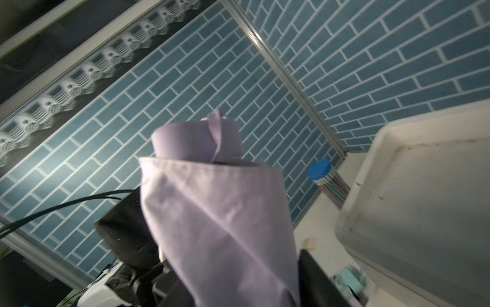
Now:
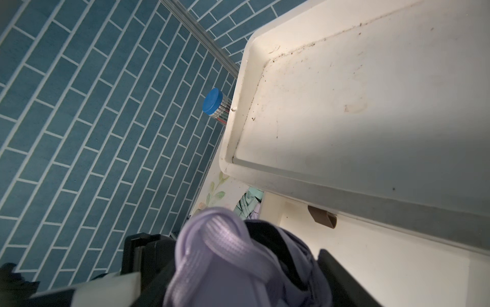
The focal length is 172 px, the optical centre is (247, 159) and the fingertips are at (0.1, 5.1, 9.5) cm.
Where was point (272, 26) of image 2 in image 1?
[416, 120]
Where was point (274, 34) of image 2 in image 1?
[416, 126]
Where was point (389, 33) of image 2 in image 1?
out of view
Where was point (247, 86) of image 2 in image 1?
[377, 166]
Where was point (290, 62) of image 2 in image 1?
[436, 152]
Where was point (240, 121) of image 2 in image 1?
[364, 196]
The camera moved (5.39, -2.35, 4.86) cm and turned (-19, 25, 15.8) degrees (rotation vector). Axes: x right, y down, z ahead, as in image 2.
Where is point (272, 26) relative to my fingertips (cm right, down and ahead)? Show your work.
In image 1: (416, 120)
Lens distortion: small
Corrected for the turn = (416, 120) rotated by (19, -25, -15.8) degrees = (302, 40)
Parallax in x = 302 − 272 = 30 px
Pixels from centre = 302 − 247 = 55 px
Depth = (focal length × move right − pixels from centre × move ahead) ÷ parallax = (172 × 5.39 − 55 × 4.86) ÷ 30 = (927.08 − 267.3) ÷ 30 = 659.78 ÷ 30 = 22.0 cm
Right of the camera ≈ 3.2 cm
Down from the camera ≈ -15.7 cm
Offset = (right, down, depth) − fingertips = (3.2, -15.7, 22.0) − (0.1, 5.1, 9.5) = (3.1, -20.8, 12.5) cm
Would the fingertips close on that exact spot? no
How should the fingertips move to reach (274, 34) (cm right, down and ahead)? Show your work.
In image 1: (416, 126)
Lens distortion: small
Corrected for the turn = (416, 126) rotated by (19, -25, -15.8) degrees = (302, 46)
Parallax in x = 302 − 274 = 28 px
Pixels from centre = 302 − 247 = 55 px
Depth = (focal length × move right − pixels from centre × move ahead) ÷ parallax = (172 × 5.39 − 55 × 4.86) ÷ 28 = (927.08 − 267.3) ÷ 28 = 659.78 ÷ 28 = 23.6 cm
Right of the camera ≈ 3.8 cm
Down from the camera ≈ -15.9 cm
Offset = (right, down, depth) − fingertips = (3.8, -15.9, 23.6) − (0.1, 5.1, 9.5) = (3.7, -21.0, 14.1) cm
Would the fingertips close on that exact spot? no
